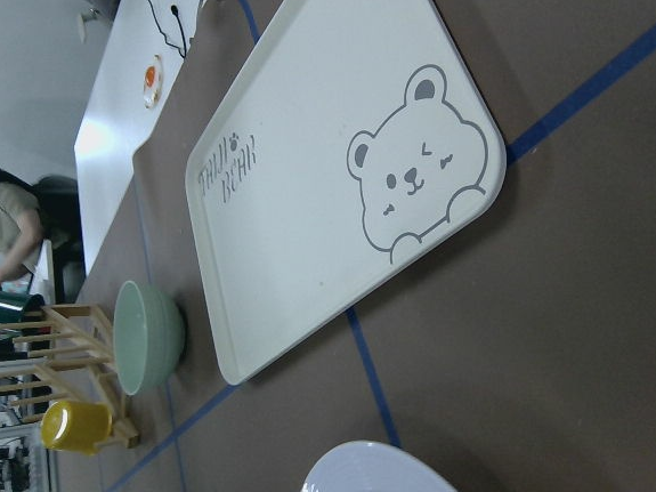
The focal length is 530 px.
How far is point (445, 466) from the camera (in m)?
0.301
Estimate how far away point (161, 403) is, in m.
0.672
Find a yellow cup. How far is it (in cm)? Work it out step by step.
Location: (74, 426)
Edge pixels: (41, 423), (110, 431)
Span in pixels = sqrt((110 - 41)^2 + (431 - 423)^2) = 69 px
Physical span: about 9.5 cm
Depth = focal length * physical span / span in pixels = 530 * 9.5 / 69 = 73.0 cm
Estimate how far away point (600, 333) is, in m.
0.236
